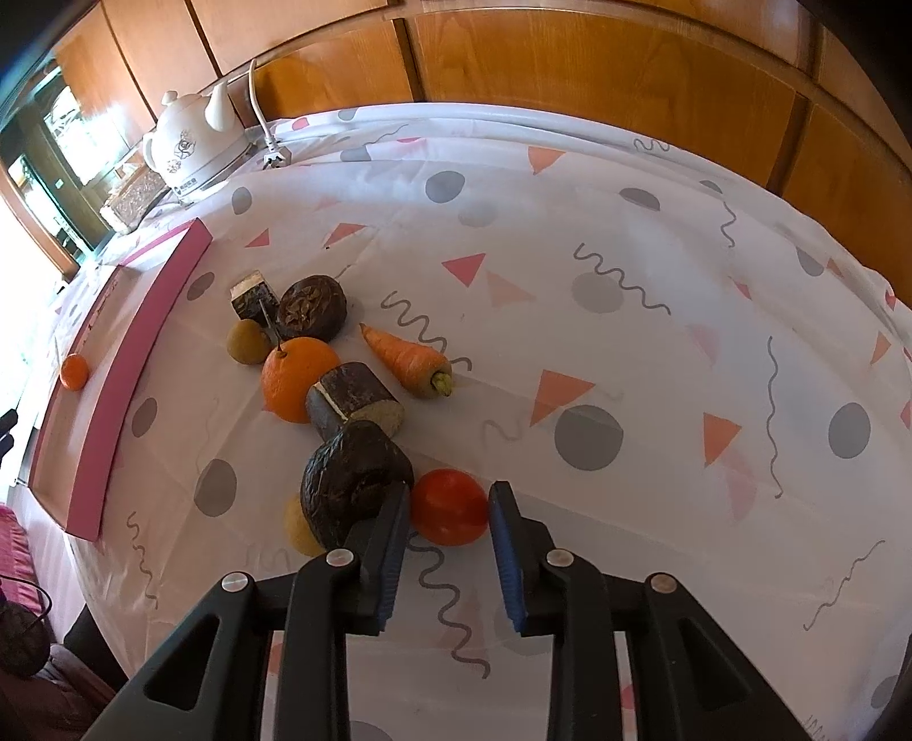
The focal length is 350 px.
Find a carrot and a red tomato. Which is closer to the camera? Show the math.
Carrot: at (422, 369), depth ≈ 14.8 cm
Red tomato: at (448, 500), depth ≈ 11.8 cm
Compare the depths: 11.8 < 14.8
Closer: red tomato
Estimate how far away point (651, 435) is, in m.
0.139
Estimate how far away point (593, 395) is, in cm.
15.2
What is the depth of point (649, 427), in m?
0.140
